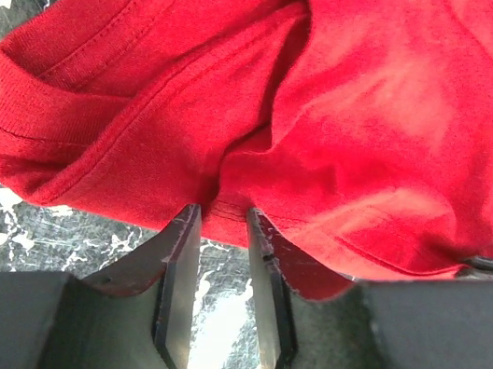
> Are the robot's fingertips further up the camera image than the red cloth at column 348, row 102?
no
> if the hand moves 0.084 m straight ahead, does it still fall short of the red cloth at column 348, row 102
no
